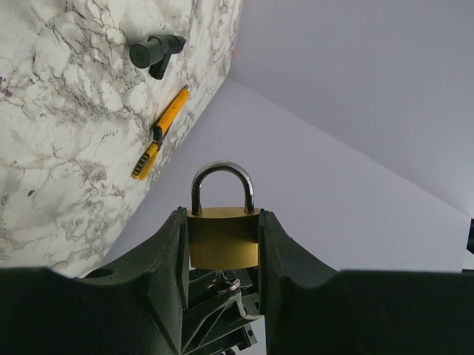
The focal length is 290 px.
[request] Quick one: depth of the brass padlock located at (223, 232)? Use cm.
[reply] 13.6 centimeters
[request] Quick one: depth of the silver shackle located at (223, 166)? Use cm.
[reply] 13.8 centimeters
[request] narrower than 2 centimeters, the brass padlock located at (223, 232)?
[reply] no
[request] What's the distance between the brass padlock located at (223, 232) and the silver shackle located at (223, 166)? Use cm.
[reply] 3.1 centimeters
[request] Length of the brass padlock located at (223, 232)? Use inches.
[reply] 2.1 inches
